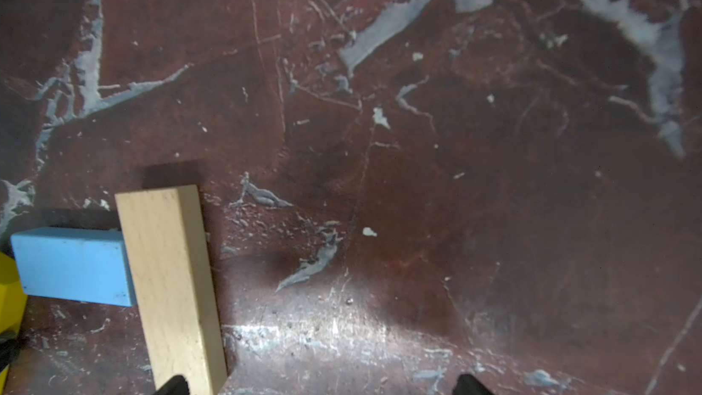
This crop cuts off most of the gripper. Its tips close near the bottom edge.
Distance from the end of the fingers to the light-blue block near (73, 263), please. Approximately 4.7 in.
